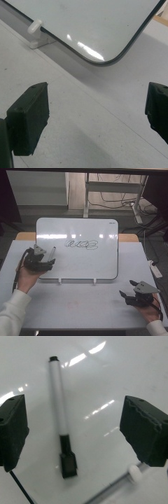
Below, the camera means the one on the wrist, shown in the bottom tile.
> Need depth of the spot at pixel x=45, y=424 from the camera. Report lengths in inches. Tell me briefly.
From the lens, the spot at pixel x=45, y=424 is about 5.8 inches away.
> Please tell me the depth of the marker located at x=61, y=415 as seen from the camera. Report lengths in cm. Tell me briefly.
Looking through the camera, the marker located at x=61, y=415 is about 15.2 centimeters away.
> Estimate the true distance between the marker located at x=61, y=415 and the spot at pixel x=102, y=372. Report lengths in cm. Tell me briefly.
From the marker located at x=61, y=415 to the spot at pixel x=102, y=372 it is 6.4 centimeters.
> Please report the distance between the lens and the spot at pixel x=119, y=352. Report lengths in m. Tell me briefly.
The spot at pixel x=119, y=352 has a depth from the camera of 0.171 meters.
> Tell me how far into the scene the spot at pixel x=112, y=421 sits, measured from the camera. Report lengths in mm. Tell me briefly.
In camera coordinates, the spot at pixel x=112, y=421 has a depth of 174 millimeters.
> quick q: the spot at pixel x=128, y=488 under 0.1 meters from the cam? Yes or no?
No
